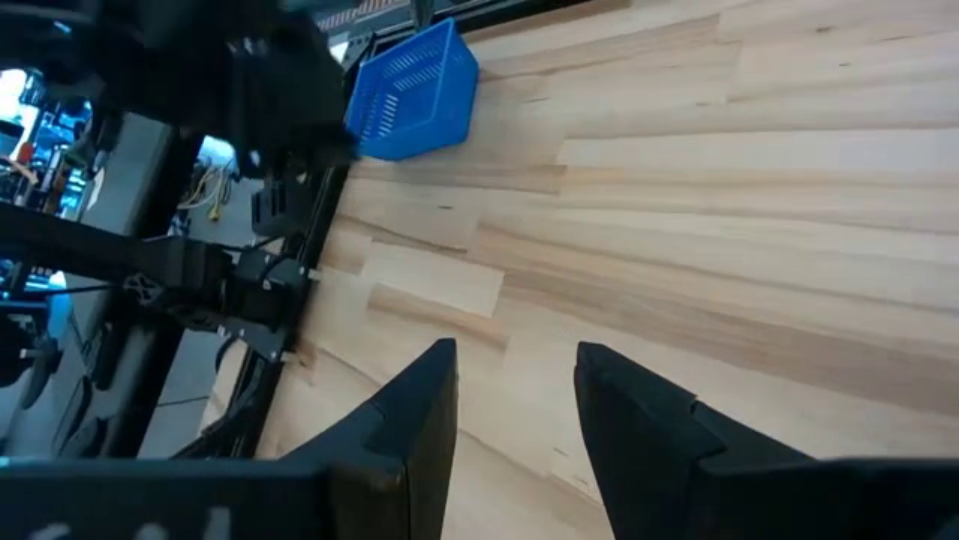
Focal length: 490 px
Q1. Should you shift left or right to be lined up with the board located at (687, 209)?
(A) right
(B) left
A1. (A) right

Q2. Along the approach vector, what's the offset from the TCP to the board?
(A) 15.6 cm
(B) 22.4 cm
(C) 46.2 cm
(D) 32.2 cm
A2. (B) 22.4 cm

